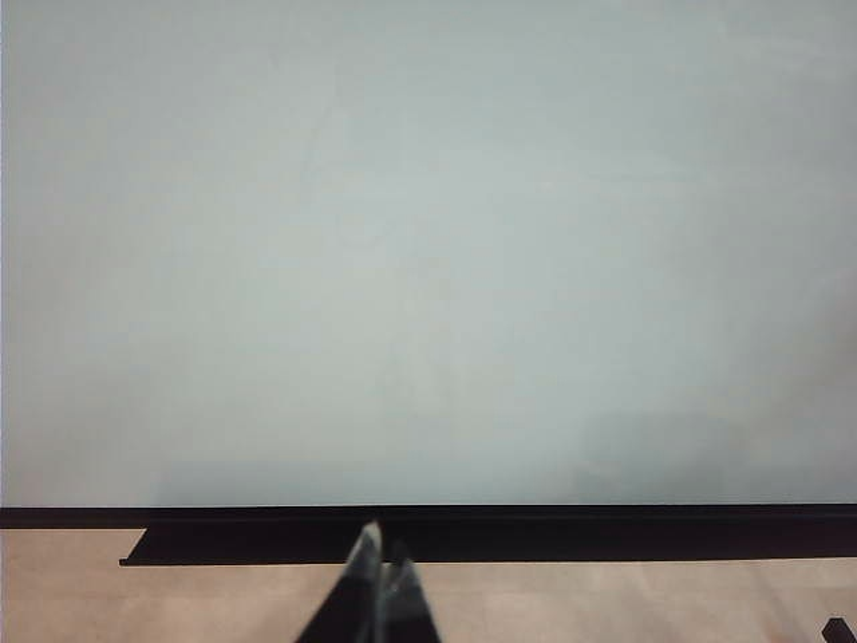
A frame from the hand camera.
In gripper-forward terms, how far away is the whiteboard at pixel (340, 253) from the tips? Reply in plain English.
Answer:
0.380 m from the fingertips.
Relative to my fingertips, how far to the side is the whiteboard? Reply in plain English.
Answer:
From here, 0.073 m to the left.
